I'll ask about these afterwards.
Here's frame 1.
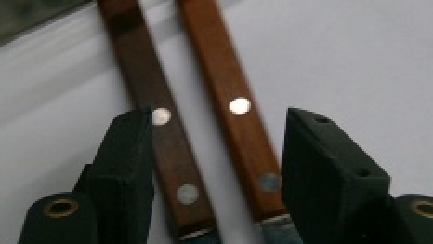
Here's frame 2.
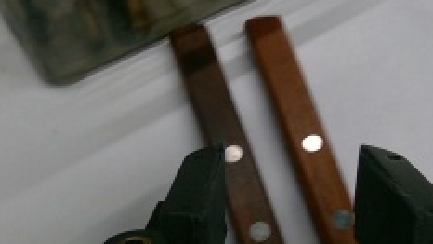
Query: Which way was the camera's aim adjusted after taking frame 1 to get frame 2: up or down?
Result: Up.
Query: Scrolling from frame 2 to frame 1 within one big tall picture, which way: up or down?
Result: Down.
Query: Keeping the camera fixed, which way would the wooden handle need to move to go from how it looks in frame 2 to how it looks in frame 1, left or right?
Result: Left.
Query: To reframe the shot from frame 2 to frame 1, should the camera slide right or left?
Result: Right.
